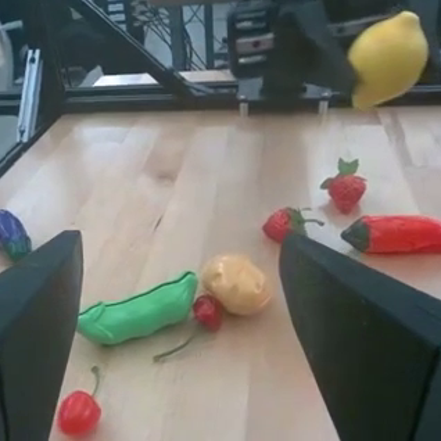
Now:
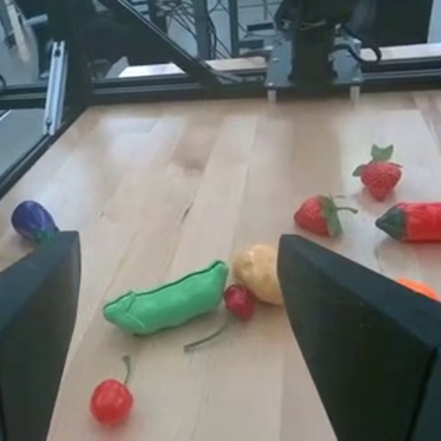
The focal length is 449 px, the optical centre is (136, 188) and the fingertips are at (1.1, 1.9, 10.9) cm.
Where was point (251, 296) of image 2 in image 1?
[219, 306]
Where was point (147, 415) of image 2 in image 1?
[115, 427]
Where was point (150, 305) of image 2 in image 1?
[119, 316]
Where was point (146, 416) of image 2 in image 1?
[113, 428]
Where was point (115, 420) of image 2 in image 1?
[82, 432]
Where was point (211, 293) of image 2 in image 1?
[181, 303]
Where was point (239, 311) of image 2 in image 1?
[207, 322]
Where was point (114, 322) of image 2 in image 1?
[83, 333]
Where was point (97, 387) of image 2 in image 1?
[65, 399]
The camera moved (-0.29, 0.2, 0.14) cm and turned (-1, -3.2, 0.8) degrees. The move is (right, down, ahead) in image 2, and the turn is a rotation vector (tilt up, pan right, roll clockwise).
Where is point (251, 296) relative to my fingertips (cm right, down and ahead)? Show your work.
Same point in image 1: (219, 306)
Lens distortion: small
Corrected for the turn = (219, 306) rotated by (1, 3.2, -0.8) degrees = (246, 298)
Disparity in x = 246 - 251 = -5 px, too small to triangulate
Estimated depth ≈ 32.3 cm
Right of the camera = (x - centre x) · depth / focal length = (251 - 136) · 32.3 / 449 = 8.3 cm
Down from the camera = (y - centre y) · depth / focal length = (296 - 188) · 32.3 / 449 = 7.8 cm
From the fingertips = (right, down, depth) - fingertips = (8.3, 7.8, 32.3) - (1.1, 1.9, 10.9) = (7.2, 5.9, 21.4) cm
Is that point where the fingertips would close? no
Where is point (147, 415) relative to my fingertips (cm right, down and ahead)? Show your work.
Same point in image 1: (115, 427)
Lens distortion: small
Corrected for the turn = (115, 427) rotated by (1, 3.2, -0.8) degrees = (143, 417)
Disparity in x = 143 - 147 = -4 px, too small to triangulate
Estimated depth ≈ 27.4 cm
Right of the camera ≈ 0.7 cm
Down from the camera ≈ 14.0 cm
From the fingertips = (right, down, depth) - fingertips = (0.7, 14.0, 27.4) - (1.1, 1.9, 10.9) = (-0.4, 12.1, 16.5) cm
Is that point where the fingertips would close? no
